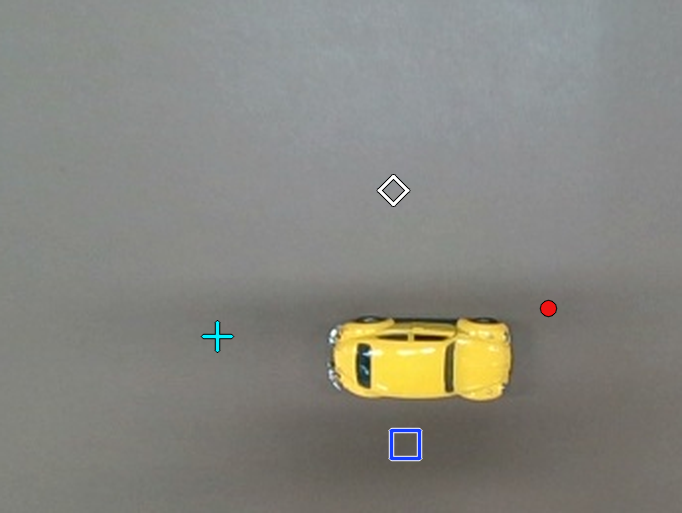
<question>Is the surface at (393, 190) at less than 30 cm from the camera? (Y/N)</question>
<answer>N</answer>
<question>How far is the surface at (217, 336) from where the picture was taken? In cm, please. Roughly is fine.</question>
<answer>48</answer>
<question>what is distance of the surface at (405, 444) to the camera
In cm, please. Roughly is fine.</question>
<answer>47</answer>
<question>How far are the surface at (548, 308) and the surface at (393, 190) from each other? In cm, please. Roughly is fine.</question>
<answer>12</answer>
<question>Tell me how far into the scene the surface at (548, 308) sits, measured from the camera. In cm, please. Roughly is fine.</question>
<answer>45</answer>
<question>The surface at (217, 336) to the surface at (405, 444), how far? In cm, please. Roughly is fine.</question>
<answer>13</answer>
